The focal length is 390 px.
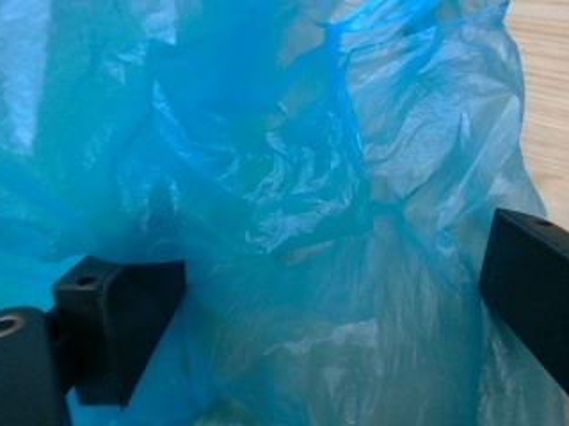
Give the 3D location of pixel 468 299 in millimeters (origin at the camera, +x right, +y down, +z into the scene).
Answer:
(46, 21, 94)

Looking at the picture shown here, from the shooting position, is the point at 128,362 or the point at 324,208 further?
the point at 324,208

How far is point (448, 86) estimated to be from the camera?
4.94 inches

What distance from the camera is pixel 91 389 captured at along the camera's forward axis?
0.073m

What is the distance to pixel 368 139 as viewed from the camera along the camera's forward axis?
0.116m

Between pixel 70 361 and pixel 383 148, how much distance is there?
0.306 ft

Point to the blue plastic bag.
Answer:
(274, 197)

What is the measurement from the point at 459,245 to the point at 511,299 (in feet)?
0.059

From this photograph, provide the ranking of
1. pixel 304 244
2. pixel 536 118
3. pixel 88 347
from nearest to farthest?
1. pixel 88 347
2. pixel 304 244
3. pixel 536 118

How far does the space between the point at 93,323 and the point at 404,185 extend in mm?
82

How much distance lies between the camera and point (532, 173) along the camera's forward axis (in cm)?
10.9

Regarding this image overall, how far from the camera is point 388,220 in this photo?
10.2 centimetres

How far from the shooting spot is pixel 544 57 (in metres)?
0.142

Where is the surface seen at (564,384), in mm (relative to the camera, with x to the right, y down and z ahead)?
(53, 33, 71)

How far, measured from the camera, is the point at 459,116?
118 mm

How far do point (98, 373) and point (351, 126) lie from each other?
92mm

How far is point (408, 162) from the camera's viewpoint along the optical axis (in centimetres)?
11.1

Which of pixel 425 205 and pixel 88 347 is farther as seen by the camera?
pixel 425 205
